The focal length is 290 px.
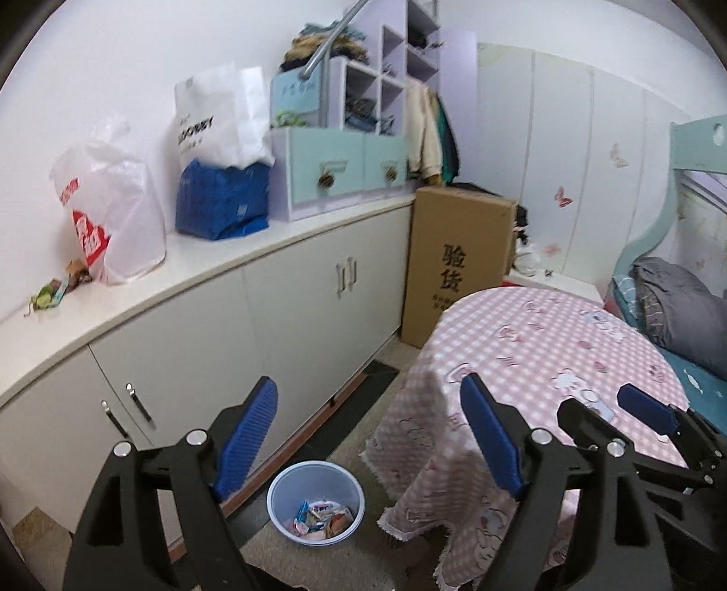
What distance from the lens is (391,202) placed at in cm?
118.1

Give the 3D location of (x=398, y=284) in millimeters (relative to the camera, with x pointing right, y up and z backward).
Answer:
(173, 53, -1393)

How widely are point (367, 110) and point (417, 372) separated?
1013 mm

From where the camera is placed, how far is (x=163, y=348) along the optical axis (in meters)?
0.458

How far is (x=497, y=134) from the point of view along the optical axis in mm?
1452

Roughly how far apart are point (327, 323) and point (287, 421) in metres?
0.378

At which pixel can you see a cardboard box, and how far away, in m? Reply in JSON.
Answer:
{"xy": [458, 259], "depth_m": 1.232}

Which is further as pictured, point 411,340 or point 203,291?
point 411,340

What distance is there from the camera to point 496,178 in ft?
5.192

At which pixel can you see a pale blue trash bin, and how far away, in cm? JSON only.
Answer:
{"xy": [315, 502], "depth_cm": 75.4}

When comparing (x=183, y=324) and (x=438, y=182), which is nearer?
(x=183, y=324)

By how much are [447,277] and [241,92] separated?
1.125 meters

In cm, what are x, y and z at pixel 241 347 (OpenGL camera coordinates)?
(-30.3, -12.6, -65.2)

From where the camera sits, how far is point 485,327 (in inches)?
18.81

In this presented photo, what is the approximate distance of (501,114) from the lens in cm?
137.1

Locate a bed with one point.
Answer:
(680,328)

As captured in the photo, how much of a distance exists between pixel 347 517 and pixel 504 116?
214.8 cm

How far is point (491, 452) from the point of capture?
0.075m

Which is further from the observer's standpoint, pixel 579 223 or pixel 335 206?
pixel 579 223

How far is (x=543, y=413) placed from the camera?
297 millimetres
